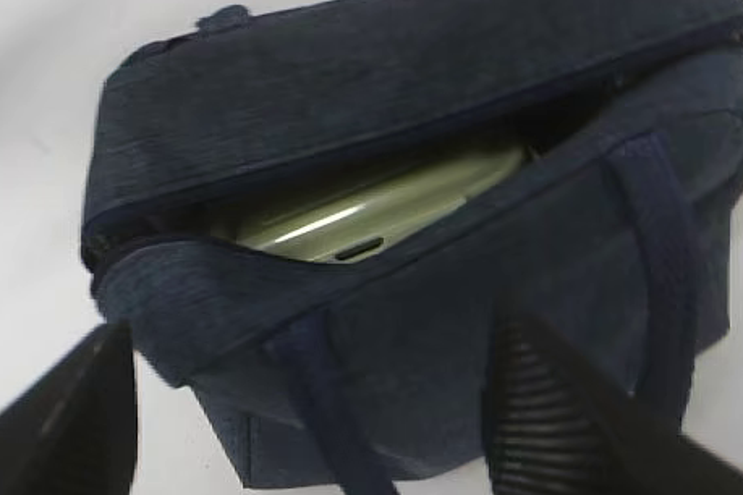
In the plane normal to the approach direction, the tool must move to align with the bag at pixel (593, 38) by 9.1 centimeters right and 1.9 centimeters up.
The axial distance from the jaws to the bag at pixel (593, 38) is 14.5 centimeters.
